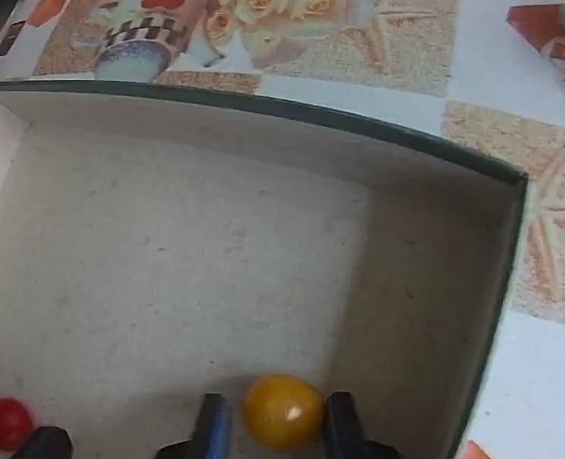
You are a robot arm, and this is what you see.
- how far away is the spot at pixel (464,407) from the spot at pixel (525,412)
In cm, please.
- 4.1 centimeters.
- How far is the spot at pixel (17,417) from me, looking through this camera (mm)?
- 133 millimeters.
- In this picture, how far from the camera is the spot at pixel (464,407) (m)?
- 0.087 meters.
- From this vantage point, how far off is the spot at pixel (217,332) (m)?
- 0.138 meters.
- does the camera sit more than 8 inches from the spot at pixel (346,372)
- Nope.
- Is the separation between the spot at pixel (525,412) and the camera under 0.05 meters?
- Nope.
